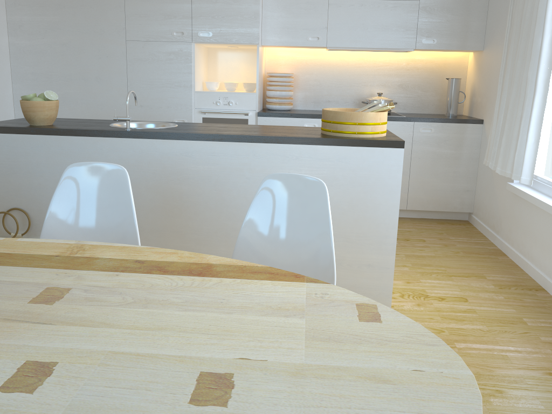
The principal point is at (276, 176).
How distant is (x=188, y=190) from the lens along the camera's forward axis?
2.64 meters

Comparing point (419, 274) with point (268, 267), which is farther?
point (419, 274)

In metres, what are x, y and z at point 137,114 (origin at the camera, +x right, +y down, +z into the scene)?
(-1.28, -0.58, 4.41)

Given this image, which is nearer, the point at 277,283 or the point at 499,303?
the point at 277,283

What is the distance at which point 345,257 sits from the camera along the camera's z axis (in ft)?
8.73

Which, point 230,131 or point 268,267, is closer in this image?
point 268,267

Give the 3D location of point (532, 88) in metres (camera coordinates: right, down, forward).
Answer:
(1.69, -0.58, 3.15)

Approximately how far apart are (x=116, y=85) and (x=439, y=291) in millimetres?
3249

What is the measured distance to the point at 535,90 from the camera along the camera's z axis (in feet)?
10.1

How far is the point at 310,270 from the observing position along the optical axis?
1.75 m

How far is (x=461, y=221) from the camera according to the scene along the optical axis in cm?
444

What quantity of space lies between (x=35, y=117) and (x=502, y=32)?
351cm

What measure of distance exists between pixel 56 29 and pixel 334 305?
4.15 metres

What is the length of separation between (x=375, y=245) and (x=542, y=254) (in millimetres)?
1251

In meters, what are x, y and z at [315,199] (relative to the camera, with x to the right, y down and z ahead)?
(0.14, 0.08, 1.77)

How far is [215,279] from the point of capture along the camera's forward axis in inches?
49.7

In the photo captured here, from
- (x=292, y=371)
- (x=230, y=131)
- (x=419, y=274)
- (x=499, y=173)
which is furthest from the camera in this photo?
(x=499, y=173)

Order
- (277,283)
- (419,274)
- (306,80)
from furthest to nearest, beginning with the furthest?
1. (306,80)
2. (419,274)
3. (277,283)

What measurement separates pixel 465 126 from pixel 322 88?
4.68 ft

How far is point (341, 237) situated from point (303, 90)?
8.26 feet

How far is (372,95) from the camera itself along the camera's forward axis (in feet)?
15.8

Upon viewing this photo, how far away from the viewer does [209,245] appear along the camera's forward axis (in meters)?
2.70

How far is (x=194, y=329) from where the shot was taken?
1.01m
